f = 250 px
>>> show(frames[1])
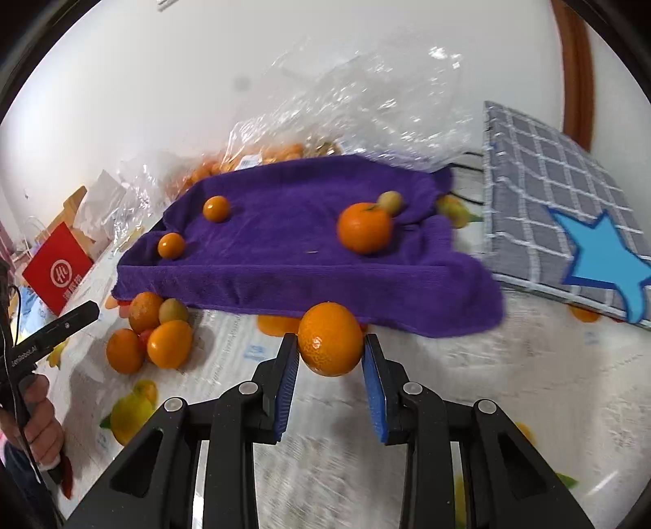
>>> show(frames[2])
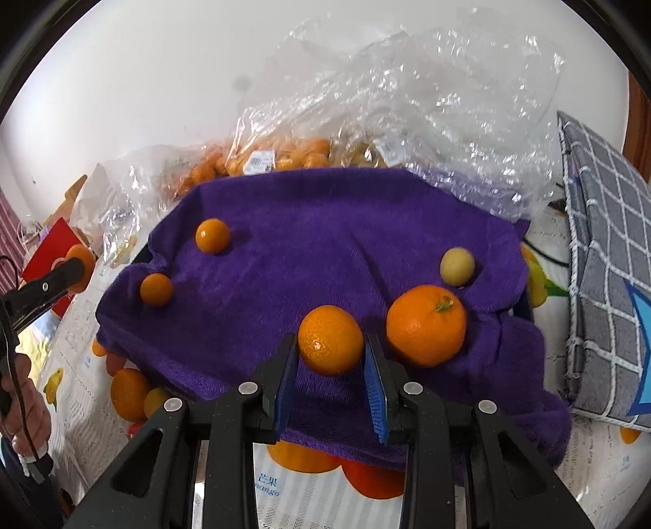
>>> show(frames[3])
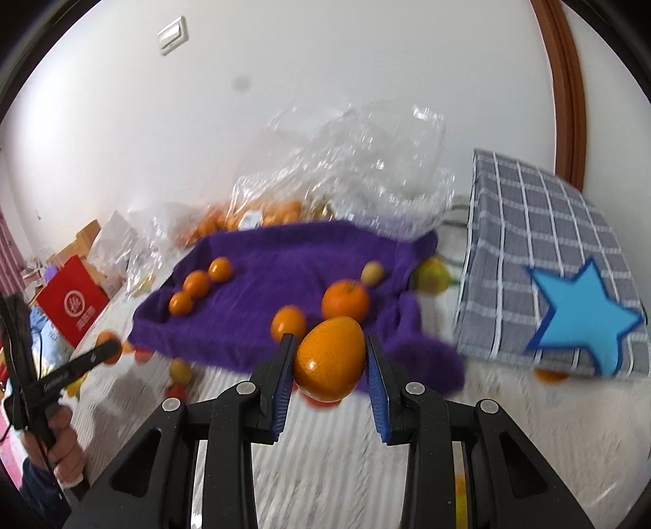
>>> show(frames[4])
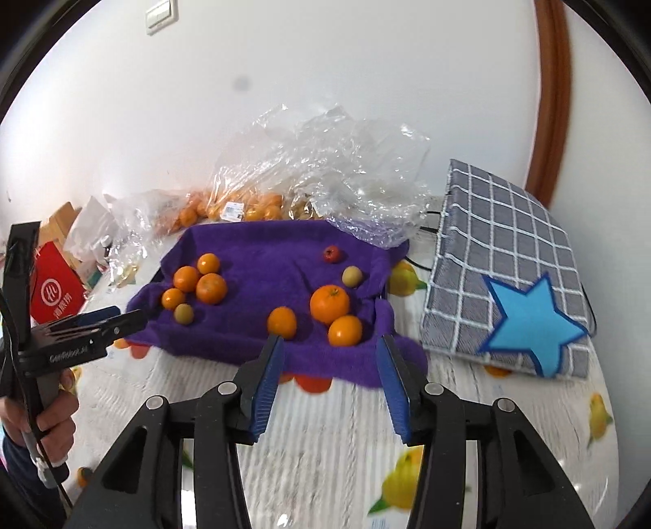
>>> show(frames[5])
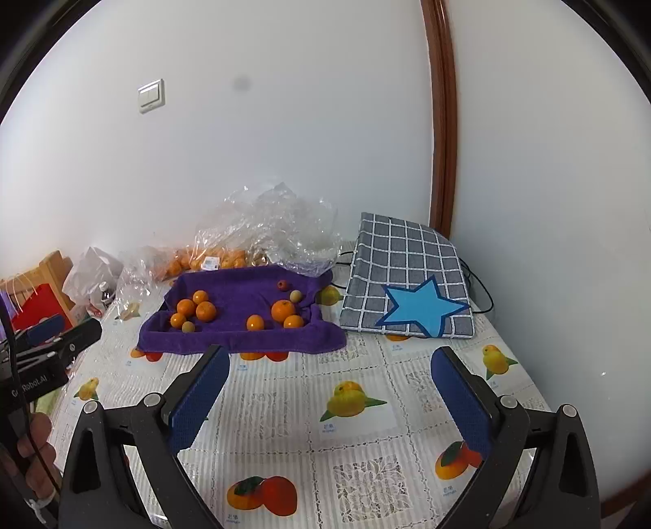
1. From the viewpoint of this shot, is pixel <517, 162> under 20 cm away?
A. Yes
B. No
B
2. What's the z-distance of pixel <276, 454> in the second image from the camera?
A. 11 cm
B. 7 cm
A
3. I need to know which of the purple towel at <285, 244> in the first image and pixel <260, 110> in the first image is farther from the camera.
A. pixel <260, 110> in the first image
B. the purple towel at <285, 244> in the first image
A
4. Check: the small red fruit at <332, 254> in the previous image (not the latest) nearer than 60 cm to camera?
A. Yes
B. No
A
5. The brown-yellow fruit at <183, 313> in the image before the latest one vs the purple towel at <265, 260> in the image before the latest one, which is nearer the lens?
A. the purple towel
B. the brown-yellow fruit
B
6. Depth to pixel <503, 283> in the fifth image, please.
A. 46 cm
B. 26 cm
A
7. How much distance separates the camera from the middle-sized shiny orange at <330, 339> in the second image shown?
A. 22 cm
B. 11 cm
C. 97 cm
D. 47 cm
B
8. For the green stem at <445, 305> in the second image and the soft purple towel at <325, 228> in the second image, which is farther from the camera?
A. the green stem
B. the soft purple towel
B
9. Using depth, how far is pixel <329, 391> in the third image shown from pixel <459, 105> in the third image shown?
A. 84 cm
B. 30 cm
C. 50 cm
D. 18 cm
C
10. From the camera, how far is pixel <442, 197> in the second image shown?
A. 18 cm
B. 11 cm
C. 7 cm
A
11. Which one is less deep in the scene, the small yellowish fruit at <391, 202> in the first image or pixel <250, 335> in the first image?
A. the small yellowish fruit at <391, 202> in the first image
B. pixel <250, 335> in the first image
B
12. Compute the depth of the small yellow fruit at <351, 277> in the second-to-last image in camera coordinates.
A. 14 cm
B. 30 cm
B
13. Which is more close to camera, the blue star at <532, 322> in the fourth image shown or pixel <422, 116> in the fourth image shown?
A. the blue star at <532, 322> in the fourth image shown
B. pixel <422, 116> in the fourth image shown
A
